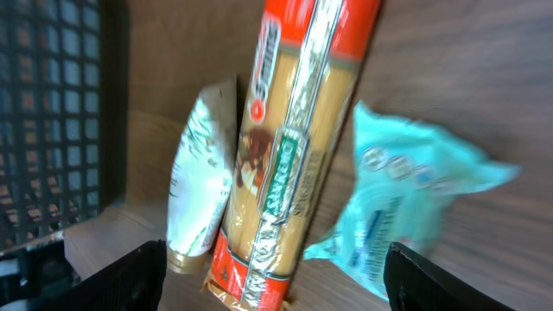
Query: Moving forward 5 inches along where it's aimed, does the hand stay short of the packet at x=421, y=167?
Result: No.
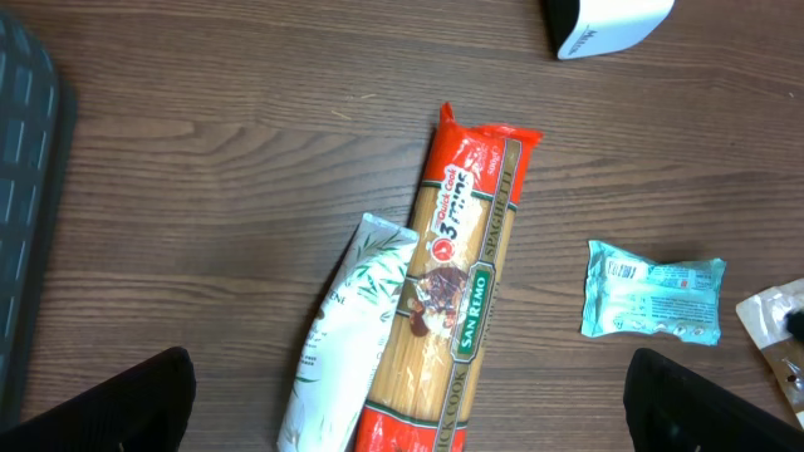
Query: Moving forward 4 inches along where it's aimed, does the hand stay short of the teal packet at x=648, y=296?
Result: Yes.
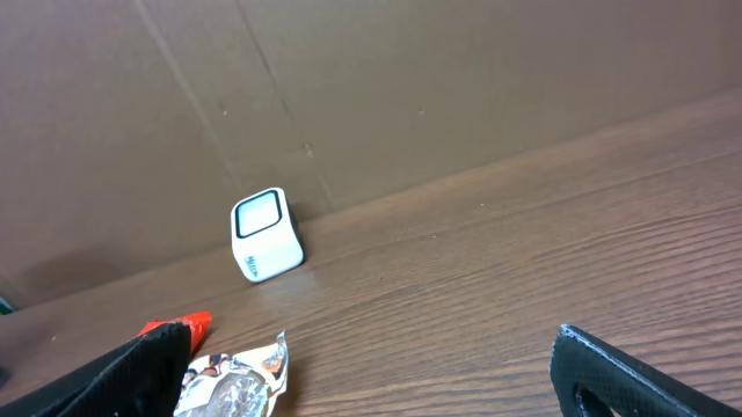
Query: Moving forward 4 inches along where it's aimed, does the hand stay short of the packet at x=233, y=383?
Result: Yes.
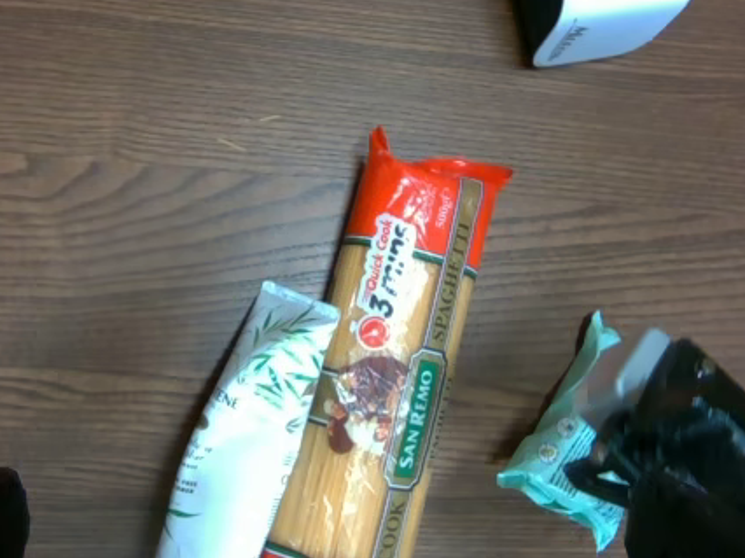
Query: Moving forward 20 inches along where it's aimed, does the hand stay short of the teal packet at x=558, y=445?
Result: No.
